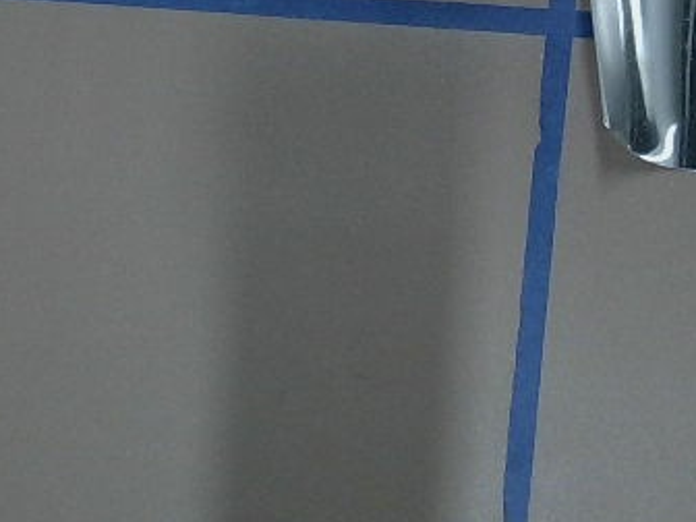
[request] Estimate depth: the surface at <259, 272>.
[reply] 0.38 m
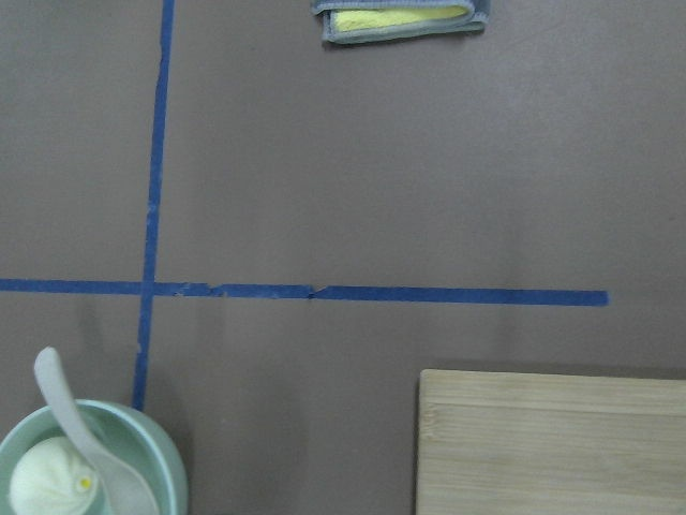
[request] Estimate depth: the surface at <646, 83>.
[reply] 0.33 m
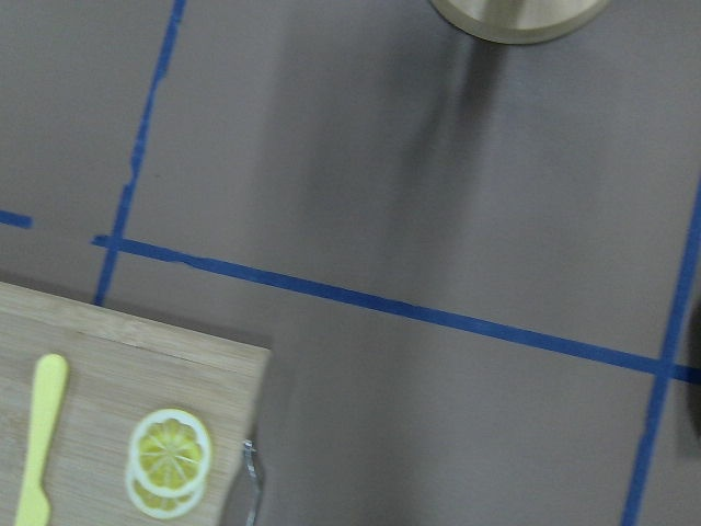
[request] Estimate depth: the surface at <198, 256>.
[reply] 0.38 m
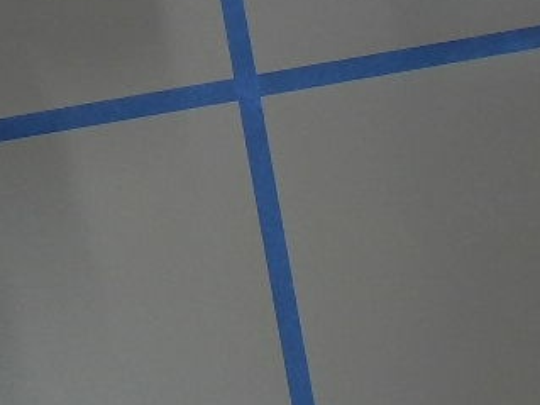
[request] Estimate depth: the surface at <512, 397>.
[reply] 0.36 m
